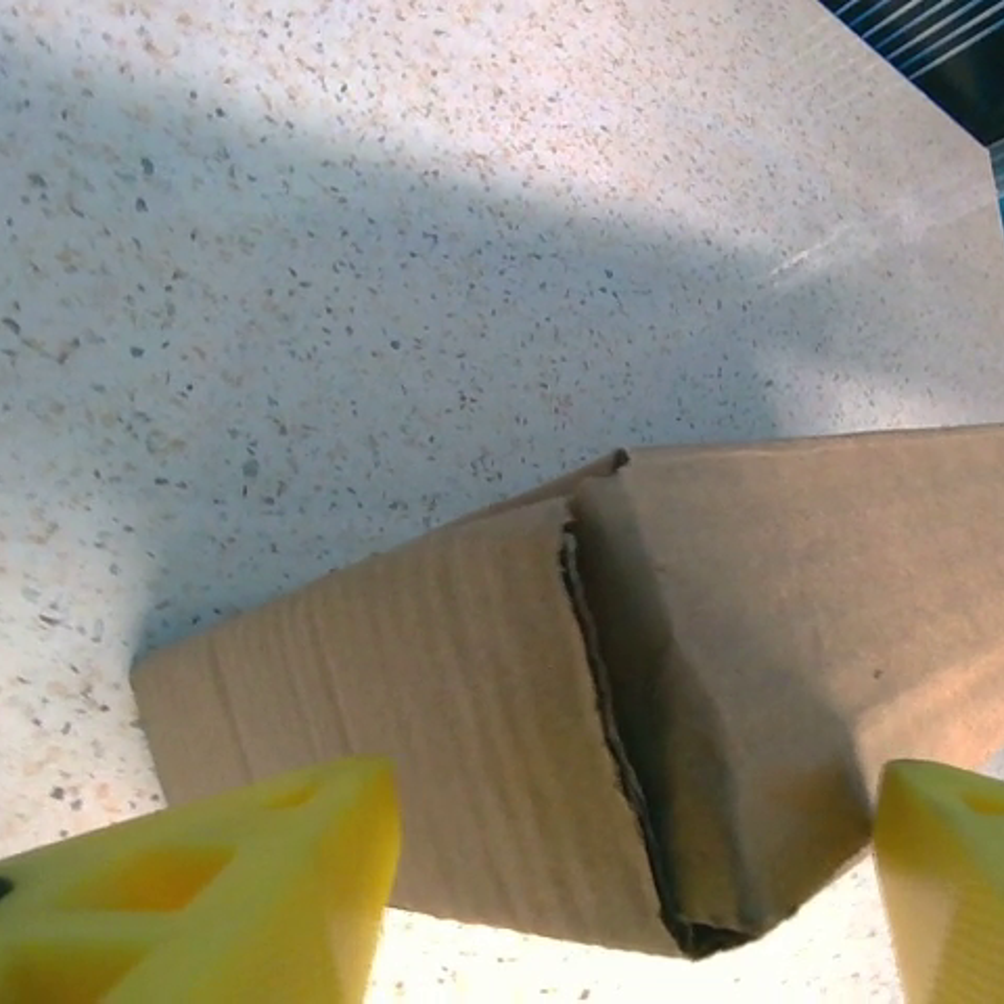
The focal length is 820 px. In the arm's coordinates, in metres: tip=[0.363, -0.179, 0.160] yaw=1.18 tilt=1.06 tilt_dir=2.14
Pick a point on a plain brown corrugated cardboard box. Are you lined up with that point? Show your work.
Plain brown corrugated cardboard box: at (639, 680)
Going straight down, the gripper lands at: (634, 799)
Gap right in the picture ≈ -0.008 m
Gap up in the picture ≈ 0.012 m
Picture right, in the arm's axes = (cos(yaw), sin(yaw)) = (cos(1.18), sin(1.18)) = (0.381, 0.925)
Picture up, in the arm's axes = (-sin(yaw), cos(yaw)) = (-0.925, 0.381)
Move = gap right · picture right + gap up · picture up = -0.008 · (0.381, 0.925) + 0.012 · (-0.925, 0.381) = (-0.014, -0.003) m
New position = tip + move = (0.363, -0.179) + (-0.014, -0.003) = (0.349, -0.182) m
Distance to move = √((-0.014)² + (-0.003)²) = 0.014 m
Lined up (within 0.02 m)? 0.014 < 0.02, so yes
